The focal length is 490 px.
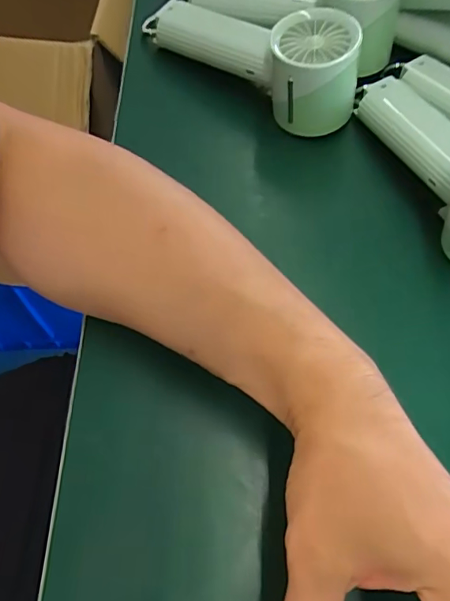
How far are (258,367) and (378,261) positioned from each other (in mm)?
164

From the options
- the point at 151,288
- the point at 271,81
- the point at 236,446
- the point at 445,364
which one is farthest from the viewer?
the point at 271,81

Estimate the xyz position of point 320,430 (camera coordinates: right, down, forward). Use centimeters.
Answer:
(4.1, 5.5, 20.1)

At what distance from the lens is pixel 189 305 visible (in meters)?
0.234

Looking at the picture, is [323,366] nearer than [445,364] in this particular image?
Yes

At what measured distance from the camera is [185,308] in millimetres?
234

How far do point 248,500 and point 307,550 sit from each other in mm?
80

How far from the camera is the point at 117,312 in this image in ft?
0.898

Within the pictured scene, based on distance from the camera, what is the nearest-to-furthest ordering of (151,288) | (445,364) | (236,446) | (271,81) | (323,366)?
1. (323,366)
2. (151,288)
3. (236,446)
4. (445,364)
5. (271,81)

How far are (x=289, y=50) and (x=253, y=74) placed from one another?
4.3 cm

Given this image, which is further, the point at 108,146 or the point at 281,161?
the point at 281,161

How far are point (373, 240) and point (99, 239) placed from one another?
191mm

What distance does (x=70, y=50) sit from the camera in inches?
17.00

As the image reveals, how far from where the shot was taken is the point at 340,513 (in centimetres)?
18.0

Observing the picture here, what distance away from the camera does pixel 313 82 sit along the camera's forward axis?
0.335 m

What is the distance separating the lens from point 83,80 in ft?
1.431

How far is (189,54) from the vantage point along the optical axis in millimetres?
409

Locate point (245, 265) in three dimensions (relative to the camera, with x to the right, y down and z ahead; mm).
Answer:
(11, -17, 244)

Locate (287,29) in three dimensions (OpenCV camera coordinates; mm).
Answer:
(44, -188, 348)

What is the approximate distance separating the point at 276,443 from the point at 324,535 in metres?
0.097

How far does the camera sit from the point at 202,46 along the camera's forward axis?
0.390 metres

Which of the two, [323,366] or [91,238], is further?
[91,238]

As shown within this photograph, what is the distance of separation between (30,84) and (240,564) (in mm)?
436
